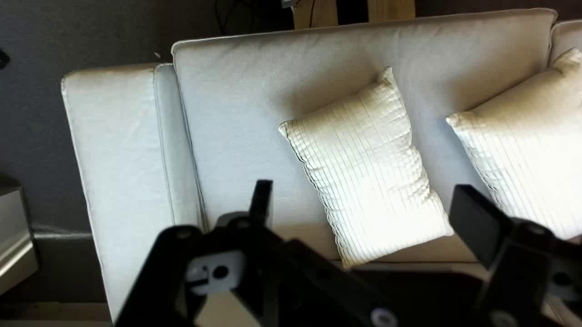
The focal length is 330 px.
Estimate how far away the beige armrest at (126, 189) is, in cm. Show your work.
Real size ≈ 27.5 cm
Edges: (85, 198), (195, 174)
Apparent size = √((195 - 85)² + (198 - 174)²) = 113 px
Distance = focal length × real size / apparent size = 330 × 27.5 / 113 = 80.3 cm
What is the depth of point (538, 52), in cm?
75.2
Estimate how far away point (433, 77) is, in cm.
78.5
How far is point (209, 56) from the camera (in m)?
0.821
